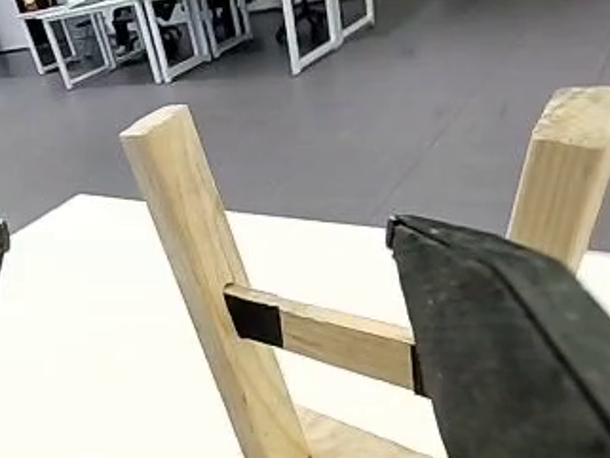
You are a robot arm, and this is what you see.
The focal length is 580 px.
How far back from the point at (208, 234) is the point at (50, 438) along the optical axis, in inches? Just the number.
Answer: 8.3
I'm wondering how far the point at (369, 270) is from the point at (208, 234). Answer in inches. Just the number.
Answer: 13.3
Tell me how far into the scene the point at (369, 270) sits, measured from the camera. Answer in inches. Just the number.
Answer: 21.4
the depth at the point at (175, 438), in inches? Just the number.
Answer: 16.2
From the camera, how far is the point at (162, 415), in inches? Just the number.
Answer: 17.0
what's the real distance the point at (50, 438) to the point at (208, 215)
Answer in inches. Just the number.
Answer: 12.4
